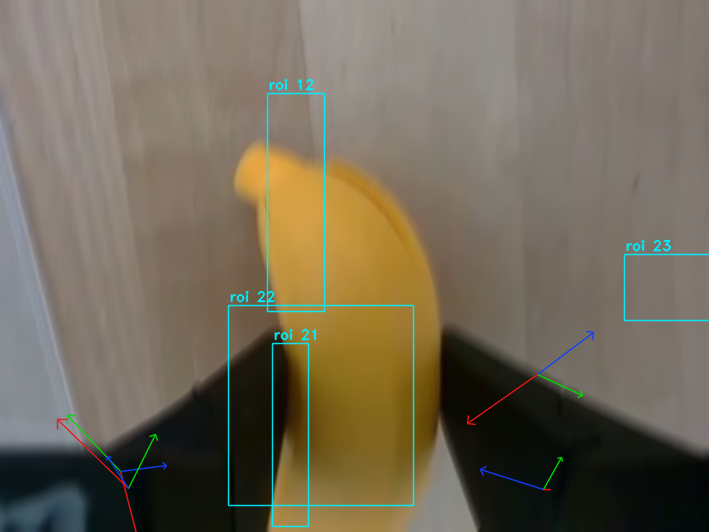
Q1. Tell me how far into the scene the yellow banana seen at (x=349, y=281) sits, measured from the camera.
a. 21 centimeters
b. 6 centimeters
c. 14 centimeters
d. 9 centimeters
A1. d. 9 centimeters

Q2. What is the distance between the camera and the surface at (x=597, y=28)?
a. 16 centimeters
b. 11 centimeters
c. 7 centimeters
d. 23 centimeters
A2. b. 11 centimeters

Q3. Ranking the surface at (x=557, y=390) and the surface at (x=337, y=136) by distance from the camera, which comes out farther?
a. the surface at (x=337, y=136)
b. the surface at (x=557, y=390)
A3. a. the surface at (x=337, y=136)

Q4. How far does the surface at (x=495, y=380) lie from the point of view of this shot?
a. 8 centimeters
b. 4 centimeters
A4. a. 8 centimeters

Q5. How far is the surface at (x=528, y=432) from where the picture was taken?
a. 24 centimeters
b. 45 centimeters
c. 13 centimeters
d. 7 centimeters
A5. d. 7 centimeters

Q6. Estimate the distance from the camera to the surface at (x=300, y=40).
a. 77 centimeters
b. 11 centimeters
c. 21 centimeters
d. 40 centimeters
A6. b. 11 centimeters

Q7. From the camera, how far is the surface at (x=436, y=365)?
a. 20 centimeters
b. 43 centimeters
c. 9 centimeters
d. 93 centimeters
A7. c. 9 centimeters

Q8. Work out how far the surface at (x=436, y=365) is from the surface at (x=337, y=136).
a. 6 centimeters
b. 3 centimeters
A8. a. 6 centimeters

